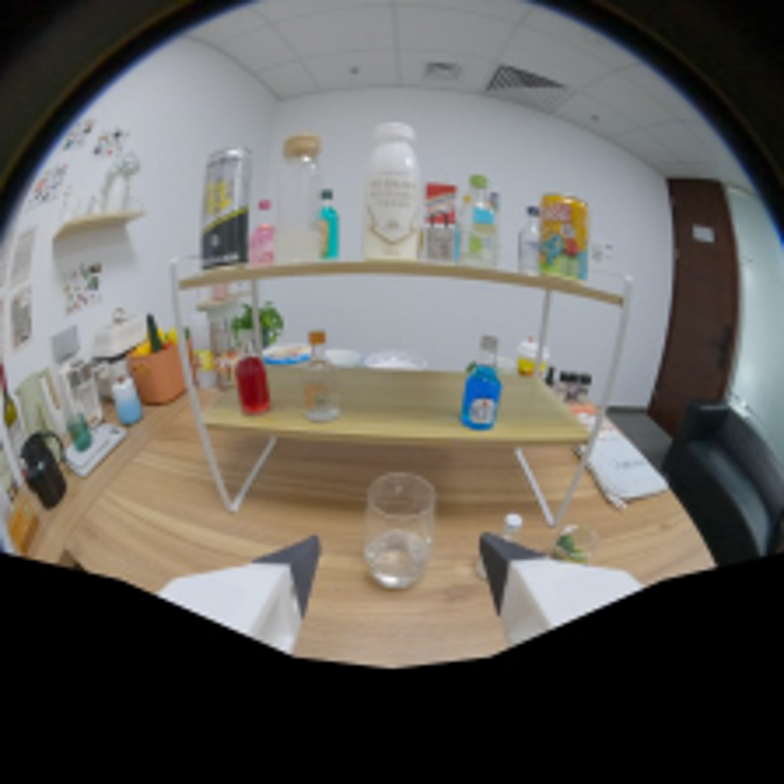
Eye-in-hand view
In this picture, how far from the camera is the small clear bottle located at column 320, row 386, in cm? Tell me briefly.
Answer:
The small clear bottle located at column 320, row 386 sits about 31.2cm away.
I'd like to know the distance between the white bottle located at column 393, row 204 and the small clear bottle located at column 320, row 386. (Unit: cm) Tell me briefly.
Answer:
Close to 19.3cm.
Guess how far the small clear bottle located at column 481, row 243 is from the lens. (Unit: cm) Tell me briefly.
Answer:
Estimated at 24.7cm.
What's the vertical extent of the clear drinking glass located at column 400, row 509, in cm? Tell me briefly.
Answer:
I'd say 13.4cm.
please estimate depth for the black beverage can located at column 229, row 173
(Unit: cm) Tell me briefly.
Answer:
Around 21.2cm.
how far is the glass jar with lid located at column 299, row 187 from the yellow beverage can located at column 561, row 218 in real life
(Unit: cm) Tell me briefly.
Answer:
It comes to 25.4cm.
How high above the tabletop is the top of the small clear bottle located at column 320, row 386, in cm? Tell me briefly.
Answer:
Its top is 25.2cm up.
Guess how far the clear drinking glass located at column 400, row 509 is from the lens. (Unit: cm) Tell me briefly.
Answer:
Maybe 31.4cm.
